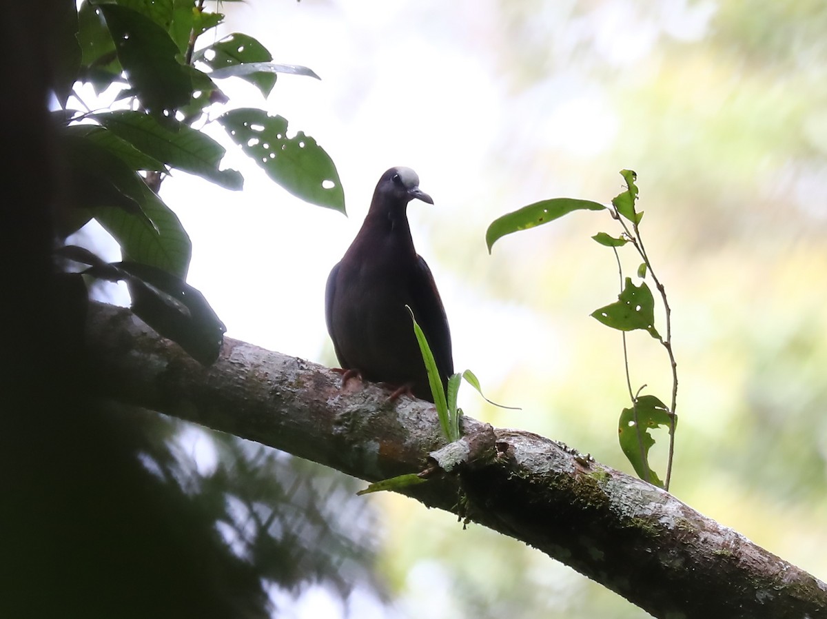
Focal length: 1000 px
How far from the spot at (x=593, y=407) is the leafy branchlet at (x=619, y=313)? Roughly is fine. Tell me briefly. ~49 centimetres
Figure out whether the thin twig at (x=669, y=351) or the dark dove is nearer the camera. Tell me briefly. The thin twig, by the look of it.
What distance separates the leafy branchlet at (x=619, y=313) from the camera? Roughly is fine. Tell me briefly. It's about 92 centimetres away.
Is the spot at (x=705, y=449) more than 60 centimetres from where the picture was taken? yes
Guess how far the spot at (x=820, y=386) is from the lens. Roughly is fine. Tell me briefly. The camera is 139 centimetres from the spot at (x=820, y=386).
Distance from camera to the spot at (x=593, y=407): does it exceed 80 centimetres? yes
